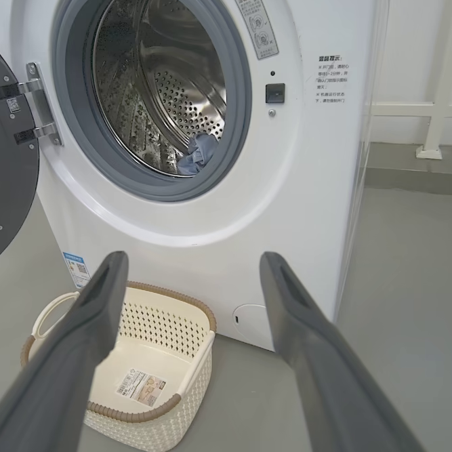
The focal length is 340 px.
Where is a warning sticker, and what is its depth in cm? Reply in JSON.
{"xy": [143, 386], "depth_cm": 55.9}
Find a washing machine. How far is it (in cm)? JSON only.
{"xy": [181, 54], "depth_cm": 70.3}
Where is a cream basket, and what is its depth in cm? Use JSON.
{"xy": [167, 331], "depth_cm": 59.4}
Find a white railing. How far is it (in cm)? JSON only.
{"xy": [438, 110], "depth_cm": 92.3}
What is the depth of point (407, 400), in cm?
47.8
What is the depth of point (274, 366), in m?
0.554
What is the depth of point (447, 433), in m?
0.432
